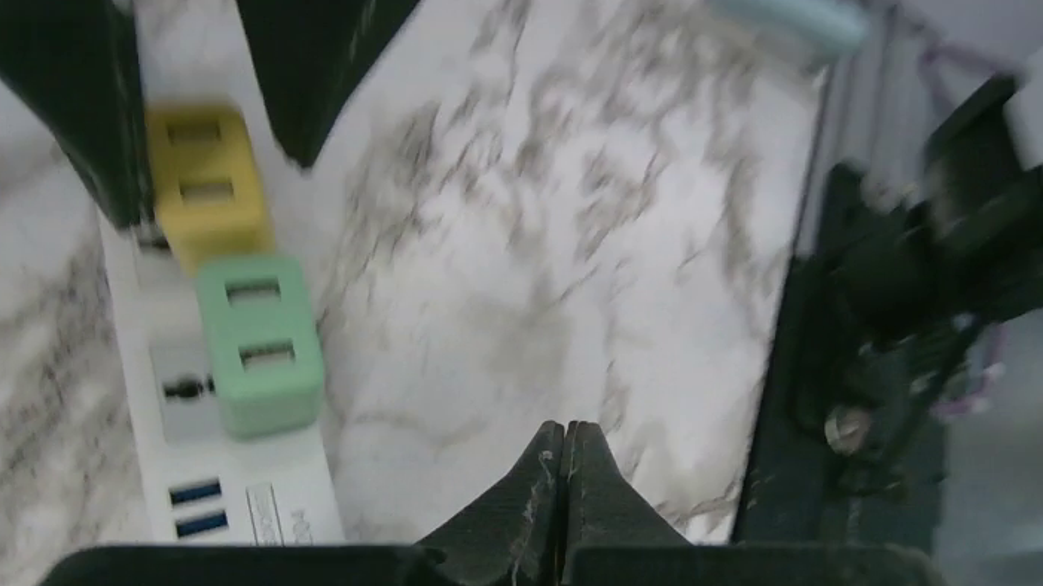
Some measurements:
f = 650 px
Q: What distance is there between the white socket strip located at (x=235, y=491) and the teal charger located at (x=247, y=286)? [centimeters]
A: The distance is about 6.5 centimeters.
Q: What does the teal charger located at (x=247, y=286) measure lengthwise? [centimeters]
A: Somewhere around 5.1 centimeters.
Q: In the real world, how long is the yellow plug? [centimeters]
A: Estimated 4.3 centimeters.
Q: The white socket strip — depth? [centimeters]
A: It's about 19.0 centimeters away.
